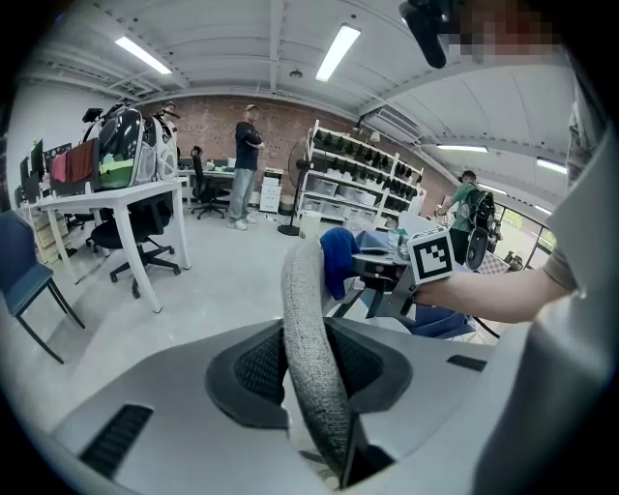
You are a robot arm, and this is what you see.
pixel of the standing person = x=248, y=165
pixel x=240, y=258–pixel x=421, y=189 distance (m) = 4.7
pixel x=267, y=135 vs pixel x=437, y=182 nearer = pixel x=267, y=135
